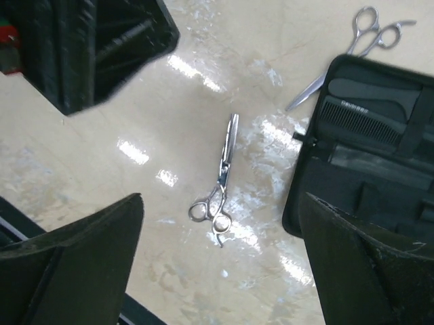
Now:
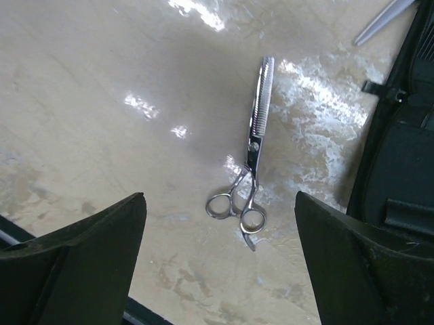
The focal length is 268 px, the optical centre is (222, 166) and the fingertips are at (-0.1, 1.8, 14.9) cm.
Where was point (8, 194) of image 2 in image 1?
[37, 200]
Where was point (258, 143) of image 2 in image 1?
[227, 167]
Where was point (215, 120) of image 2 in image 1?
[199, 151]
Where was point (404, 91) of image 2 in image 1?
[316, 139]
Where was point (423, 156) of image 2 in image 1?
[329, 179]
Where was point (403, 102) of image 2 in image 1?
[315, 145]
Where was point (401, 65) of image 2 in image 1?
[312, 123]
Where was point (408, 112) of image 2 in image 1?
[319, 152]
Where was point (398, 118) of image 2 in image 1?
[313, 155]
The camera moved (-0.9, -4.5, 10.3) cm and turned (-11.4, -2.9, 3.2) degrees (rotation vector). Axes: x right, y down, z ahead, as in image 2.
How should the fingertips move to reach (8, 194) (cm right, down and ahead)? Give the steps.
Match in image 1: (37, 200)
Lens distortion: small
Corrected for the turn = (37, 200) rotated by (11.4, 2.9, -3.2) degrees = (58, 156)
Parallax in x = 58 - 8 = 50 px
Pixels from centre = 58 - 222 = -164 px
Depth = (focal length · move right - pixels from centre · move ahead) / parallax = (268 · (-0.9) - (-164) · 10.3) / 50 = (-241.2 - (-1689.2)) / 50 = 1448 / 50 = 29.0 cm
Right of the camera ≈ -23.5 cm
Down from the camera ≈ 3.1 cm
Offset = (right, down, depth) - fingertips = (-23.5, 3.1, 29.0) - (-0.1, 1.8, 14.9) = (-23.4, 1.3, 14.1) cm
Between the fingers? no
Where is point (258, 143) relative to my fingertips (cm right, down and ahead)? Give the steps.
Match in image 1: (227, 167)
Lens distortion: small
Corrected for the turn = (227, 167) rotated by (11.4, 2.9, -3.2) degrees = (239, 112)
Parallax in y = 112 - 143 = -31 px
Pixels from centre = 112 - 166 = -54 px
Depth = (focal length · move down - pixels from centre · move ahead) / parallax = (268 · (-4.5) - (-54) · 10.3) / (-31) = (-1206 - (-556.2)) / (-31) = -649.8 / (-31) = 21.0 cm
Right of the camera = (x - centre x) · depth / focal length = (258 - 222) · 21.0 / 268 = 2.8 cm
Down from the camera = (y - centre y) · depth / focal length = (143 - 166) · 21.0 / 268 = -1.8 cm
Offset = (right, down, depth) - fingertips = (2.8, -1.8, 21.0) - (-0.1, 1.8, 14.9) = (2.9, -3.6, 6.1) cm
Between the fingers? no
